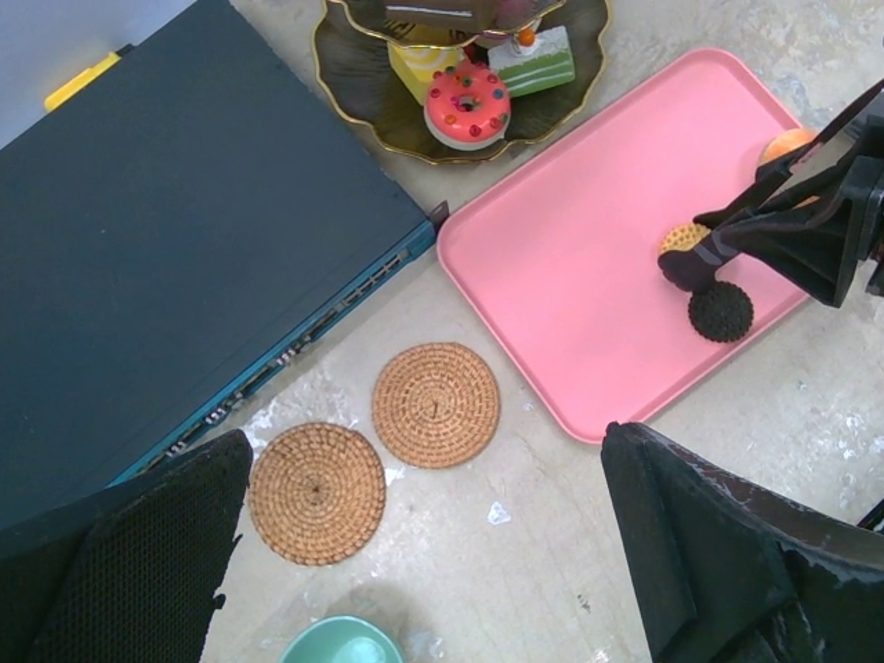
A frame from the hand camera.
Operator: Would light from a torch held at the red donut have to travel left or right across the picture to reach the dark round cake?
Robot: right
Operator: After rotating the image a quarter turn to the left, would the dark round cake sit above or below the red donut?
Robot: above
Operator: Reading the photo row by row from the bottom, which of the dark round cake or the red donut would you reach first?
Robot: the dark round cake
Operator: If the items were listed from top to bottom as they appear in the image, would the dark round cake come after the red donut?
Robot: yes
